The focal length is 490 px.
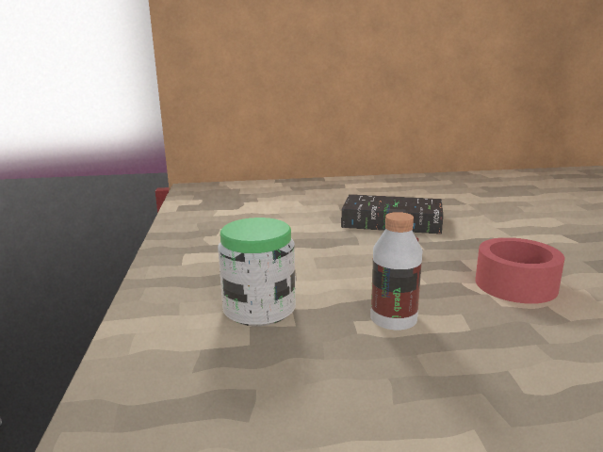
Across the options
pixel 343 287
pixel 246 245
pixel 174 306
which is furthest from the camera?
pixel 343 287

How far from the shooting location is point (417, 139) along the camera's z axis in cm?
121.7

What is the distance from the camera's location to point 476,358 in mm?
504

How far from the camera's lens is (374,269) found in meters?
0.553

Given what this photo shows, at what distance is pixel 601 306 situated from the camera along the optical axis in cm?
60.0

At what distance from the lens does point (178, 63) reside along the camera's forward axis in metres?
1.096

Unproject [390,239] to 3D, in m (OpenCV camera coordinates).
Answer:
(0.097, 0.015, 0.534)

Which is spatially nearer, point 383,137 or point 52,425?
point 52,425

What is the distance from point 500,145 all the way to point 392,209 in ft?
1.808

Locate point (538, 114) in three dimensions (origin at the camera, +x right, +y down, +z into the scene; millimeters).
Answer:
(592, -279, 1230)

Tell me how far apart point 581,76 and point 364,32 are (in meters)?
0.559

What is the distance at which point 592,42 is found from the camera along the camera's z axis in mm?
1184

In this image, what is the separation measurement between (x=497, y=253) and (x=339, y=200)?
0.413 meters

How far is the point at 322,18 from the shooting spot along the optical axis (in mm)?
1098

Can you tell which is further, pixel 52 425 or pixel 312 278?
pixel 312 278

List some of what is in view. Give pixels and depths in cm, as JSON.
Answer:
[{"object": "bottle", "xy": [396, 274], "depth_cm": 53.4}, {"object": "box", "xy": [379, 206], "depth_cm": 87.2}, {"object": "jar", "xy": [257, 271], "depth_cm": 53.9}]

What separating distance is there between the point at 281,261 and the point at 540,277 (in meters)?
0.317

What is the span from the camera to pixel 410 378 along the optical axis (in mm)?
476
